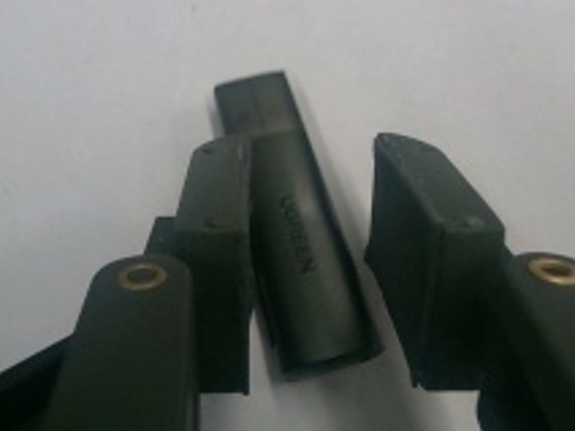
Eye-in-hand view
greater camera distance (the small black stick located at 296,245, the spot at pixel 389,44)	spot at pixel 389,44
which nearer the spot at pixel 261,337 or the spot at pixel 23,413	spot at pixel 23,413
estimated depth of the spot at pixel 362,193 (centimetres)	11
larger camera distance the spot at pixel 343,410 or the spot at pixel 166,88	spot at pixel 166,88
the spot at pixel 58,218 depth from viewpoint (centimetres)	12
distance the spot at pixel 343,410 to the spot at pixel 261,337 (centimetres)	2
